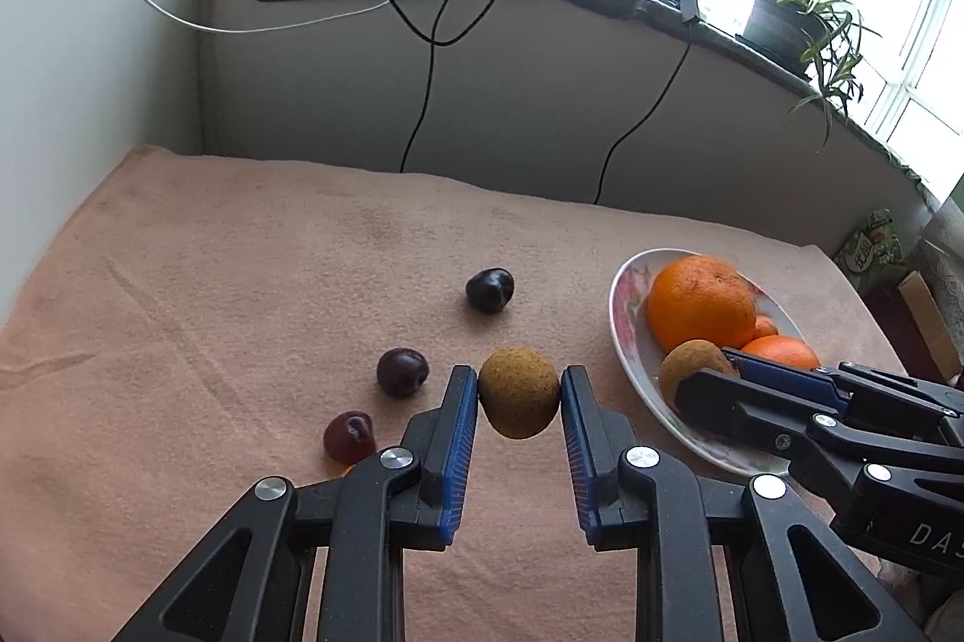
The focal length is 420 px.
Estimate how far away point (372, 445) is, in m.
0.160
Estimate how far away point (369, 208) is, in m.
0.282
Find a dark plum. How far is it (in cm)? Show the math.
Location: (404, 369)
Edge pixels: (381, 357), (421, 386)
Size in pixels = √((421 − 381)² + (386 − 357)²) = 49 px
True size ≈ 2.3 cm
Depth = focal length × true size ÷ size in pixels = 420 × 2.3 ÷ 49 = 19.7 cm
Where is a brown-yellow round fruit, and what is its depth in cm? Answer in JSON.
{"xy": [518, 381], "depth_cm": 11.7}
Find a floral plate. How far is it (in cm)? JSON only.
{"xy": [631, 326], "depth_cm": 24.5}
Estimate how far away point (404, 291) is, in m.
0.239
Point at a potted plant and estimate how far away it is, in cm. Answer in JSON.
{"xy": [806, 23], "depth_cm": 40.0}
